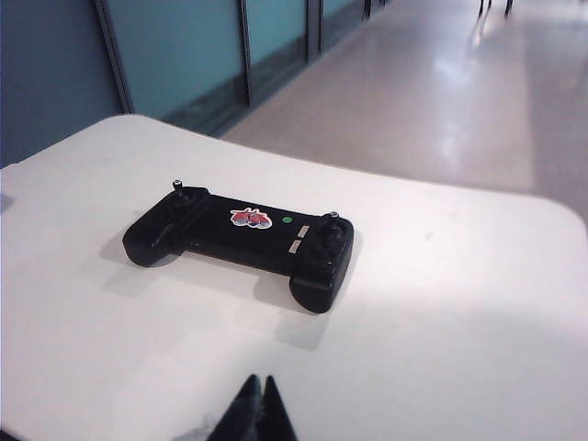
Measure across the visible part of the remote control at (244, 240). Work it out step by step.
Physical size ≈ 21.4 cm
Edge pixels: (145, 214), (346, 268)
Size in the image = sqrt((346 - 145)^2 + (268 - 214)^2) = 208 px
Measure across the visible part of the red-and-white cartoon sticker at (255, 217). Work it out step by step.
Physical size ≈ 4.3 cm
Edge pixels: (233, 215), (271, 220)
Size in the image = sqrt((271 - 233)^2 + (220 - 215)^2) = 38 px
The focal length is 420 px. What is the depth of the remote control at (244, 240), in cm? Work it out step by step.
Distance from the camera = focal length * physical size / size in the image = 420 * 21.4 / 208 = 43.2 cm
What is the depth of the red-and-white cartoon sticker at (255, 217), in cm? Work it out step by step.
Distance from the camera = focal length * physical size / size in the image = 420 * 4.3 / 38 = 47.5 cm
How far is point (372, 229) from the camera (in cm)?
47.9
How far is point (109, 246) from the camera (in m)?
0.46
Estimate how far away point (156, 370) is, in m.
0.33
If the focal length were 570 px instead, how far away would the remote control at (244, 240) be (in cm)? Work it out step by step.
Distance from the camera = focal length * physical size / size in the image = 570 * 21.4 / 208 = 58.6 cm
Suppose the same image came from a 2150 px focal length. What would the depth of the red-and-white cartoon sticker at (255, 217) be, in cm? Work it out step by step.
Distance from the camera = focal length * physical size / size in the image = 2150 * 4.3 / 38 = 243.3 cm
